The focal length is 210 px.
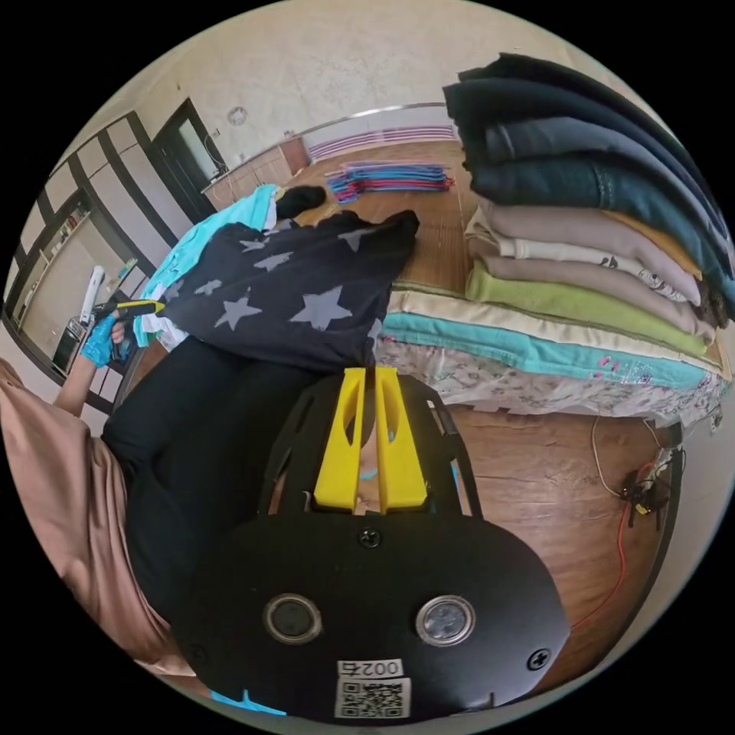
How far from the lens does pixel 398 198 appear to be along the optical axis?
1.505 feet

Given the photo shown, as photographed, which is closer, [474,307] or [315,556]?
[315,556]

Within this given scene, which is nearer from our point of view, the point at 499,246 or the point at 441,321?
the point at 499,246

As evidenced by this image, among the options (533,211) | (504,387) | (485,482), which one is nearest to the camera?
(533,211)

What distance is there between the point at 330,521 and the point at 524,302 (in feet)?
0.98

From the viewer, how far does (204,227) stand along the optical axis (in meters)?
0.63

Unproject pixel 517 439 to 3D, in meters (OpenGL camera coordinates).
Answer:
(0.525, -0.240, -0.626)

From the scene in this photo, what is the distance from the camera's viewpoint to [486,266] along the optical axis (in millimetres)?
219

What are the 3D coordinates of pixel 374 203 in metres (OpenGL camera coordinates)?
(0.014, 0.446, -0.468)

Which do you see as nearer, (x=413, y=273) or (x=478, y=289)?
(x=478, y=289)

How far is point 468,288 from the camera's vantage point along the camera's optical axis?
0.796 feet

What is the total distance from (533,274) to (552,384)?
0.21 metres

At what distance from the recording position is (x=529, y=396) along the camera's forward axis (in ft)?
1.17

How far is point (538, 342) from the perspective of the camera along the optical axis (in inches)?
9.44

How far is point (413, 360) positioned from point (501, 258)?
21.0cm

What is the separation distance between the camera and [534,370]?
0.26m

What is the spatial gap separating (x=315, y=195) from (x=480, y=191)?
629 millimetres

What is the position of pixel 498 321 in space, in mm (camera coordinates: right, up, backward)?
(169, 64, -247)

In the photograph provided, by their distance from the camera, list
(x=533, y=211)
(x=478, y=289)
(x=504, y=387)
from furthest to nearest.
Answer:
1. (x=504, y=387)
2. (x=478, y=289)
3. (x=533, y=211)

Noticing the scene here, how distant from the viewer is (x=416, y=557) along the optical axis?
1.54 inches

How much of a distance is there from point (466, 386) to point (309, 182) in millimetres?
1261

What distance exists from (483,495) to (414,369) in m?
0.55

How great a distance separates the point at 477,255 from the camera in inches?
9.31
